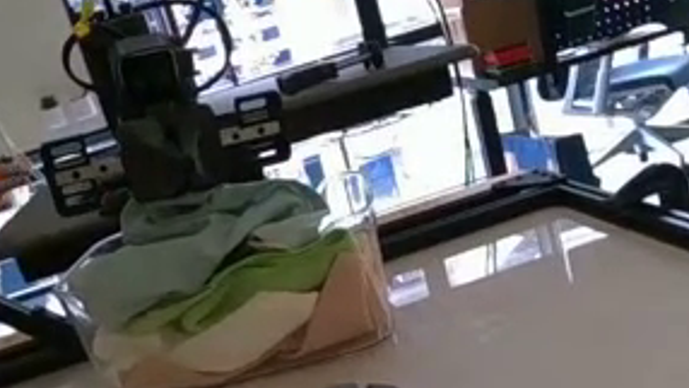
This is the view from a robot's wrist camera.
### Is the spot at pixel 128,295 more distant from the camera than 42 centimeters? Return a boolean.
true

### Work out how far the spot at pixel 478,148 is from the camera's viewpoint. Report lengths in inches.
108.8 inches

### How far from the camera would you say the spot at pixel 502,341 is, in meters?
0.541 meters

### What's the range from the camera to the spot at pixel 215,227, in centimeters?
58.6 centimeters

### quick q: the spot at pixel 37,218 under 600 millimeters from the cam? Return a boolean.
false

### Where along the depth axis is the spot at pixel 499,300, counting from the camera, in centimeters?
61.2 centimeters

